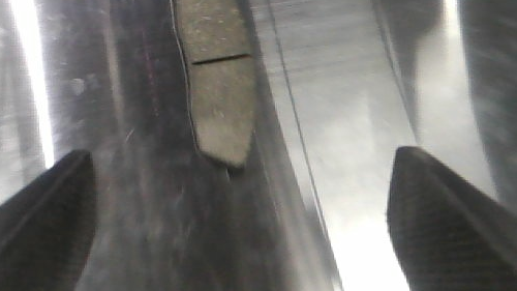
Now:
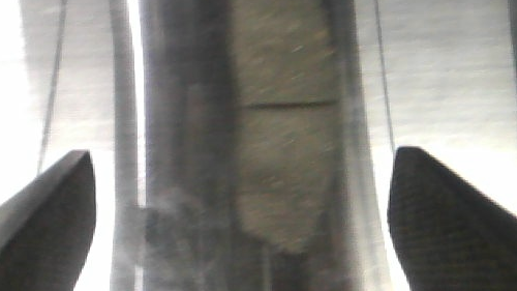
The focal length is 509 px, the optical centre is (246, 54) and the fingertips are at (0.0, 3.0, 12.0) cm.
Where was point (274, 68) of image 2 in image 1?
[208, 36]
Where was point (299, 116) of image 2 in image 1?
[228, 65]
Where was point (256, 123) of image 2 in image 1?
[201, 74]
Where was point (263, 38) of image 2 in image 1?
[198, 17]
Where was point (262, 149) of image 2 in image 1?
[206, 91]
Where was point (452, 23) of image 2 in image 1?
[321, 2]
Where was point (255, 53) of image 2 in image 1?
[195, 27]
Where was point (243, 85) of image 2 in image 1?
[190, 48]
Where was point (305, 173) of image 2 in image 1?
[237, 104]
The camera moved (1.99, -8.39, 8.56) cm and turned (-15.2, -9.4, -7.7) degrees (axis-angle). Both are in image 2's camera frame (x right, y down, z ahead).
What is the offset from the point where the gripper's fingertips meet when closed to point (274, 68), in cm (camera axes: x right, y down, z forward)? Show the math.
Same point in image 1: (208, 36)
Lens distortion: small
Without the rotation = (208, 36) rotated by (15.2, 9.4, 7.7) degrees = (304, -103)
Disparity in y = -103 − 68 = -171 px
Pixels from centre = -103 − 54 = -157 px
Depth = (focal length × move down − pixels from centre × move ahead) / disparity = (509 × (-8.39) − (-157) × 8.56) / (-171) = (-4270.51 − (-1343.92)) / (-171) = -2926.59 / (-171) = 17.1 cm
Right of the camera = (x − centre x) × depth / focal length = (274 − 246) × 17.1 / 509 = 0.9 cm
Down from the camera = (y − centre y) × depth / focal length = (68 − 54) × 17.1 / 509 = 0.5 cm
Offset = (right, down, depth) − fingertips = (0.9, 0.5, 17.1) − (0.0, 3.0, 12.0) = (0.9, -2.5, 5.1) cm
Would closing now pinch that exact spot? no
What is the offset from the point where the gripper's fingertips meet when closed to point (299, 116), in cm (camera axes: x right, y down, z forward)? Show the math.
Same point in image 1: (228, 65)
Lens distortion: small
Without the rotation = (228, 65) rotated by (15.2, 9.4, 7.7) degrees = (321, -70)
Disparity in y = -70 − 116 = -186 px
Pixels from centre = -70 − 54 = -124 px
Depth = (focal length × move down − pixels from centre × move ahead) / disparity = (509 × (-8.39) − (-124) × 8.56) / (-186) = (-4270.51 − (-1061.44)) / (-186) = -3209.07 / (-186) = 17.3 cm
Right of the camera = (x − centre x) × depth / focal length = (299 − 246) × 17.3 / 509 = 1.8 cm
Down from the camera = (y − centre y) × depth / focal length = (116 − 54) × 17.3 / 509 = 2.1 cm
Offset = (right, down, depth) − fingertips = (1.8, 2.1, 17.3) − (0.0, 3.0, 12.0) = (1.8, -0.9, 5.3) cm
Would closing now pinch that exact spot? no
